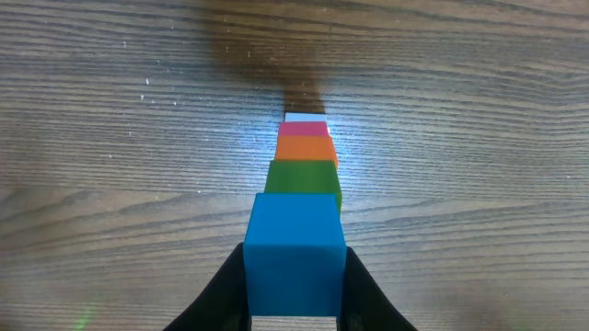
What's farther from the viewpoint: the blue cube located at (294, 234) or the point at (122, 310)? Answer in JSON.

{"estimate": "point at (122, 310)"}

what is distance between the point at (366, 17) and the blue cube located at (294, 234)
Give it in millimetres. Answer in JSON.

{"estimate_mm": 138}

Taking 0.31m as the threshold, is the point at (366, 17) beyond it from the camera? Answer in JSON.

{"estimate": false}

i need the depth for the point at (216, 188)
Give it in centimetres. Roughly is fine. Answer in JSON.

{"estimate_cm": 22}

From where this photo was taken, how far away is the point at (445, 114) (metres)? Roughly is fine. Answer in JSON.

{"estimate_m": 0.19}

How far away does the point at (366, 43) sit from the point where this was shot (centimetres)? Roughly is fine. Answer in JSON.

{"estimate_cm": 17}

